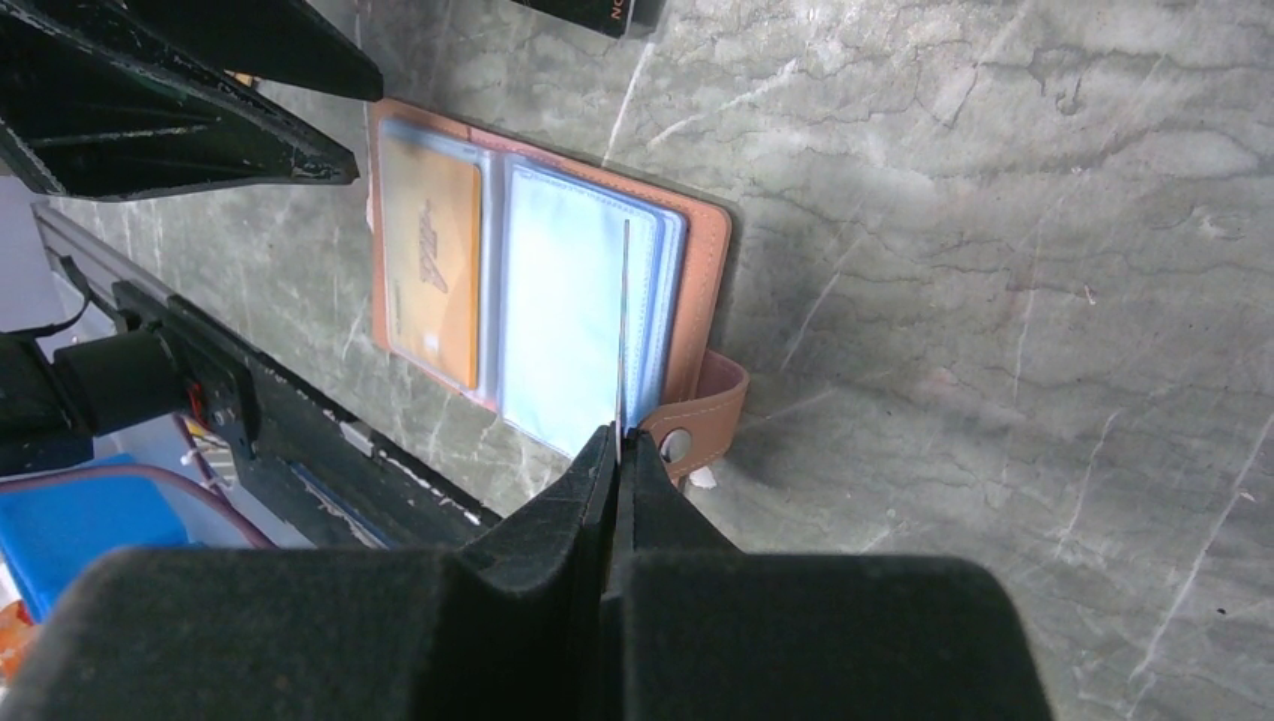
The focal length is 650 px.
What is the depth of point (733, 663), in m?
0.030
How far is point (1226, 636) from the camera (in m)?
0.134
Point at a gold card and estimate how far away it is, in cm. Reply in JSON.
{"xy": [431, 181], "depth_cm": 22.7}
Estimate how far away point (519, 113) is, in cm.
20.6
